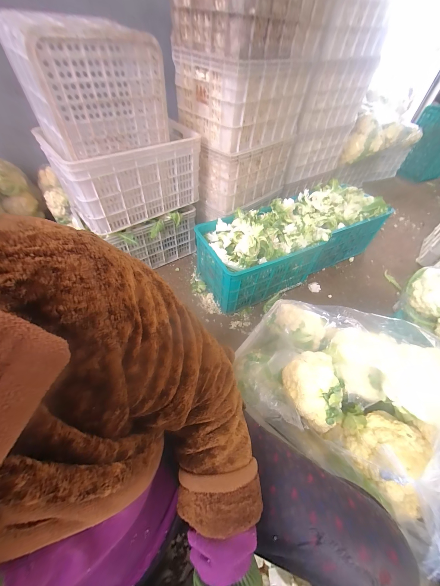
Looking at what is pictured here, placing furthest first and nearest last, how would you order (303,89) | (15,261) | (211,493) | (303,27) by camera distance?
1. (303,89)
2. (303,27)
3. (211,493)
4. (15,261)

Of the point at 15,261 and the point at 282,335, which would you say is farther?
the point at 282,335

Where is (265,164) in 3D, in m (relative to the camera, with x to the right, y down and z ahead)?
(0.219, -0.624, 1.042)

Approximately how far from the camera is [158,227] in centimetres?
97.3

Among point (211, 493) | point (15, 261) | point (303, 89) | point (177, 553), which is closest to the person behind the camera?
point (15, 261)

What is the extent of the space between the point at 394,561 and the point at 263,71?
1.190m

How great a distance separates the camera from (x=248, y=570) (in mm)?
223

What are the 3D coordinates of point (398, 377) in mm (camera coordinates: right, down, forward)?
(380, 181, 459)

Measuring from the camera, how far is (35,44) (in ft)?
1.597

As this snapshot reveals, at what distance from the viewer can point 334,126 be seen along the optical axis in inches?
49.86

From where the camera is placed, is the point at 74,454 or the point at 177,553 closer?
the point at 74,454

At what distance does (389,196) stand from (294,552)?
231.2 centimetres

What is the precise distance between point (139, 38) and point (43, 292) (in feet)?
2.632

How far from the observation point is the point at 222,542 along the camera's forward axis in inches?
8.94

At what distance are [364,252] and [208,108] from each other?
1.149 metres

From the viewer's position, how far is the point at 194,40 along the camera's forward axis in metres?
0.734

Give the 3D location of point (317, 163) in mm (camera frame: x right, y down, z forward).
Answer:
(610, -816, 1349)

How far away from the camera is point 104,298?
0.131 meters

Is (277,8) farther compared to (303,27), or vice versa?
(303,27)

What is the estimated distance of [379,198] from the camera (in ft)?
3.478

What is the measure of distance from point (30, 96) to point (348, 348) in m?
1.198

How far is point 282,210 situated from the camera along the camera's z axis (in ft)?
3.180

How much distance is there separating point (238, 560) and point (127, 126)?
0.980 metres
